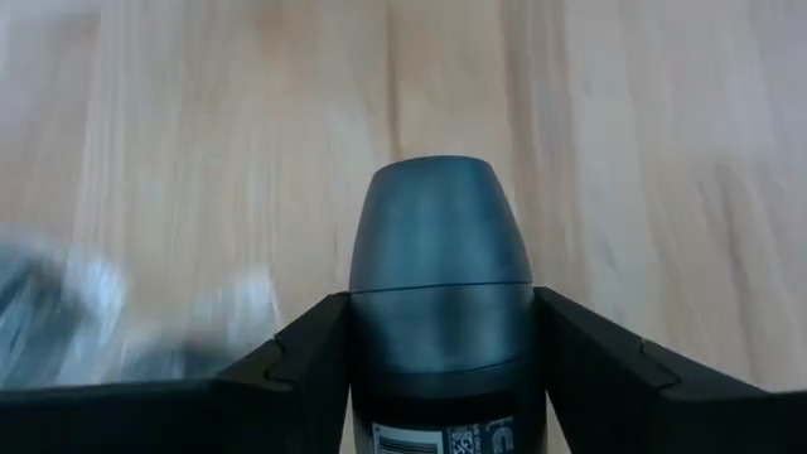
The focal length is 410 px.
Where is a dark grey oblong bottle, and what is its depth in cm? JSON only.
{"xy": [439, 290], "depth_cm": 8.2}
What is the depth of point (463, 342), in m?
0.079
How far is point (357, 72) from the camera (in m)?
0.163
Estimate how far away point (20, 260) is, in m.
0.167
